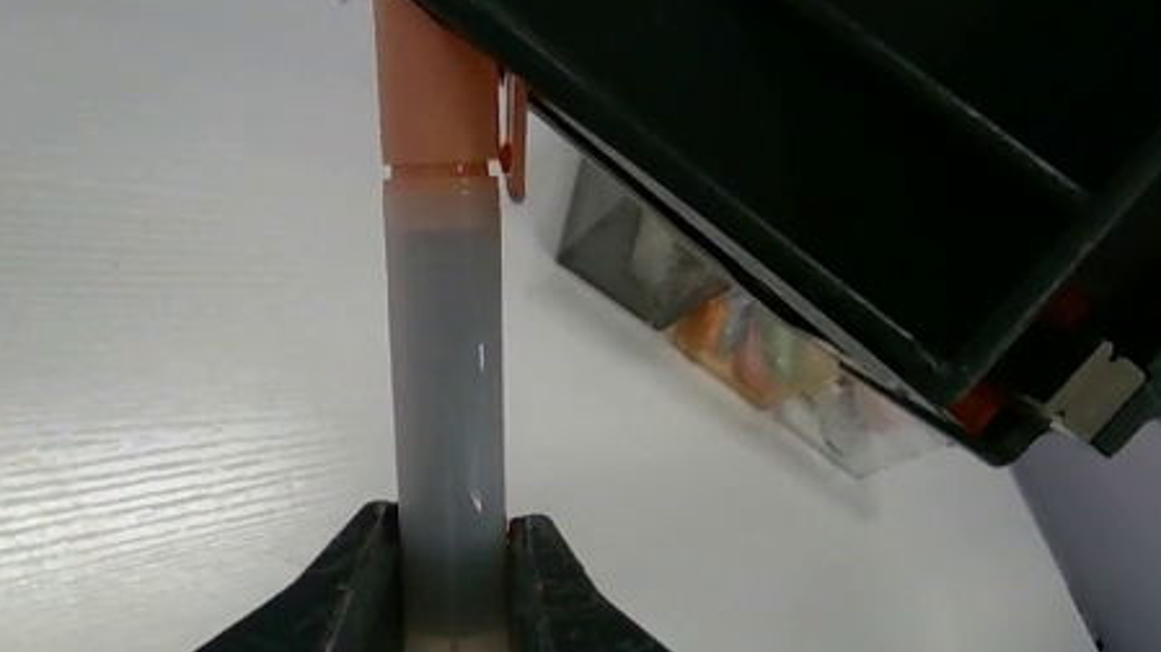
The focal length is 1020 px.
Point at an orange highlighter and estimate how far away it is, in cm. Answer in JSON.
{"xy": [435, 81], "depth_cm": 11.1}
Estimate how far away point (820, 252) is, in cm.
10.2
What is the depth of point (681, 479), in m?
0.503
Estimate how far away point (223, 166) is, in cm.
41.4
